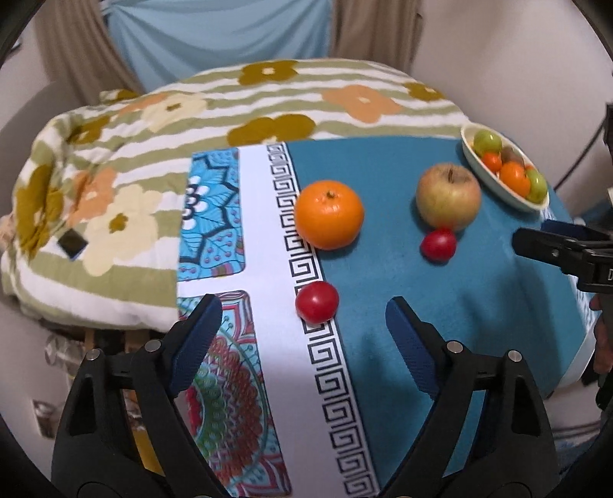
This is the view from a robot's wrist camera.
Could you check which is nearer to the camera, the yellowish apple @ (448, 197) or the cream bowl @ (494, 186)?
Answer:
The yellowish apple
Work out how far the cream bowl @ (494, 186) is from pixel (501, 162).
Answer:
~0.065 metres
I need to know which of pixel (373, 219) and the flowered striped duvet @ (268, 100) is farther from the camera.
Answer:
The flowered striped duvet @ (268, 100)
The flowered striped duvet @ (268, 100) is how far from the yellowish apple @ (448, 197)?
Answer:
~0.743 metres
how about pixel (398, 372), is it farther than 0.3 metres from the camera
Return a boolean.
Answer:
False
Which lies at a shorter distance from the camera: pixel (261, 93) or pixel (311, 54)?
Answer:
Pixel (261, 93)
